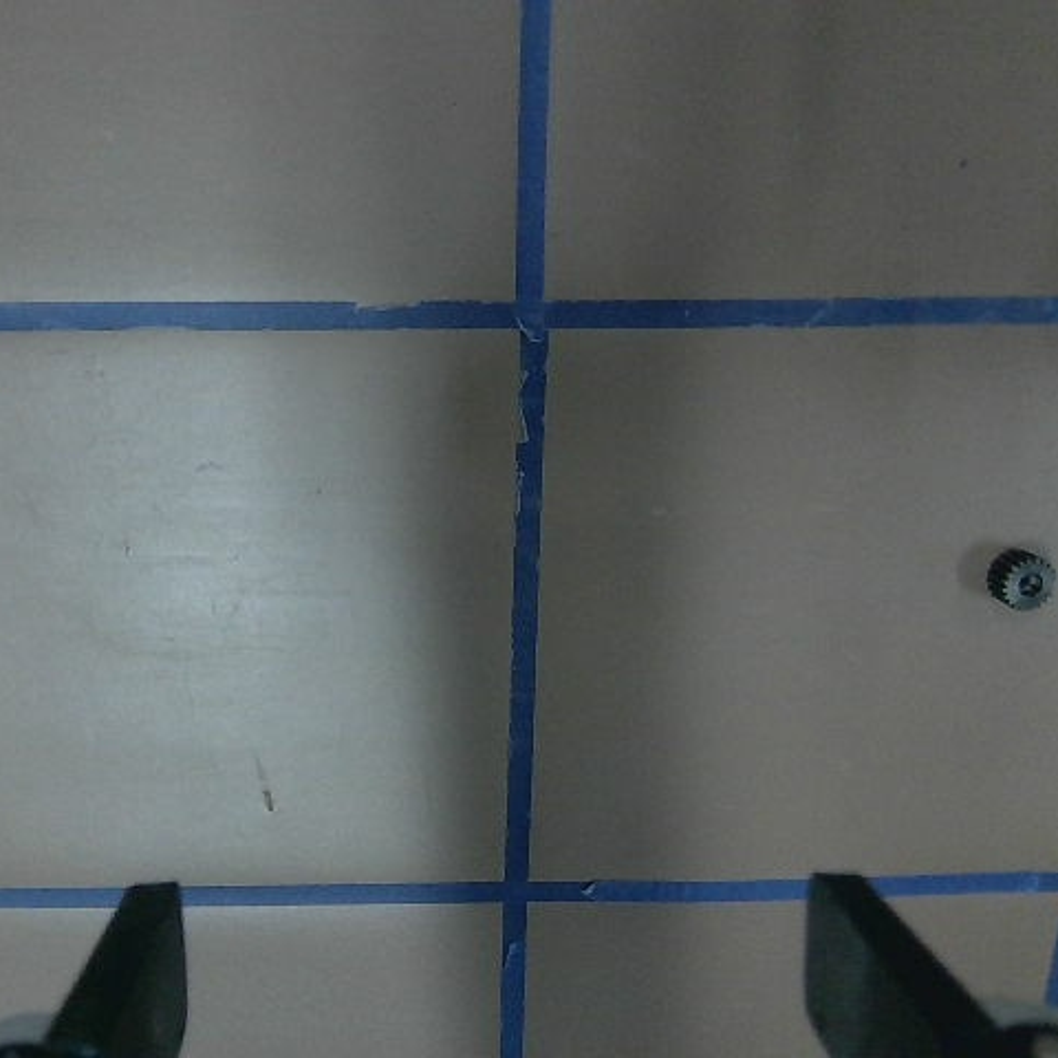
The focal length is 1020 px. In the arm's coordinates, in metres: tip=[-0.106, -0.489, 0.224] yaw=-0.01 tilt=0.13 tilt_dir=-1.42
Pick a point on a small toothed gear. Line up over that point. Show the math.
Small toothed gear: pixel (1017, 578)
Going straight down, the gripper lands at: (432, 539)
Offset right in the picture ≈ 0.222 m
Offset up in the picture ≈ -0.020 m
Picture right, in the arm's axes = (cos(yaw), sin(yaw)) = (cos(-0.01), sin(-0.01)) = (1.000, -0.010)
Picture up, in the arm's axes = (-sin(yaw), cos(yaw)) = (0.010, 1.000)
Move = offset right × picture right + offset up × picture up = 0.222 × (1.000, -0.010) + (-0.020) × (0.010, 1.000) = (0.222, -0.022) m
Goal = tip + move = (-0.106, -0.489) + (0.222, -0.022) = (0.116, -0.511) m
Distance to move = √(0.222² + (-0.022)²) = 0.223 m
Already lined up (within 0.02 m)? 0.223 ≥ 0.02, so no
